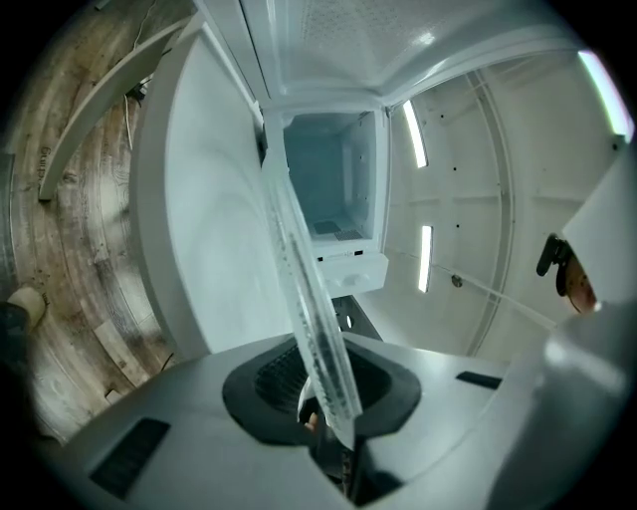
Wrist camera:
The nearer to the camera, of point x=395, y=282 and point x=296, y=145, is point x=296, y=145.
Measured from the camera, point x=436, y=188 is 2.4 metres away.
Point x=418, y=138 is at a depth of 1.8 metres.
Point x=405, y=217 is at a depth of 3.5 metres.
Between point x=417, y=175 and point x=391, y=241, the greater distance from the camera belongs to point x=391, y=241.
